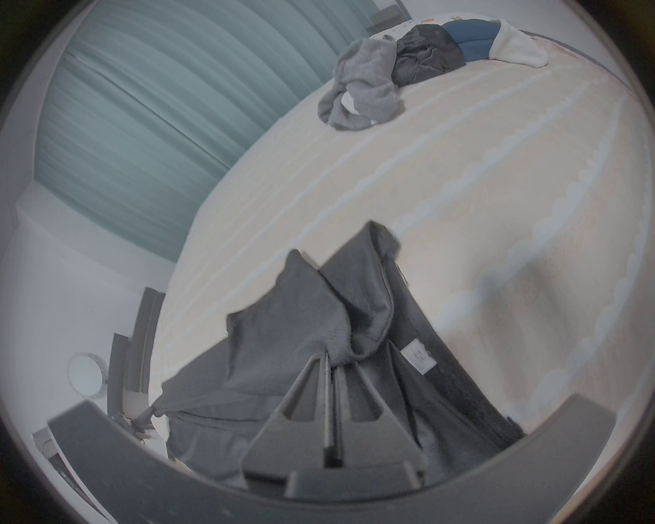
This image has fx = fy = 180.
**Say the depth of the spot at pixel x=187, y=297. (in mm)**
about 417 millimetres

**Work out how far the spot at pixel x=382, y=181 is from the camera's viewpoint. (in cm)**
about 17.0 centimetres

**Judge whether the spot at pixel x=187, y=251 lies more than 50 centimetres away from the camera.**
yes

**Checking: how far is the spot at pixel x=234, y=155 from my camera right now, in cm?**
about 118.5 centimetres

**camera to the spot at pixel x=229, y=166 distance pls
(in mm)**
about 1245 millimetres

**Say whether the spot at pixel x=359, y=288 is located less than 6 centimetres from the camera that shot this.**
no

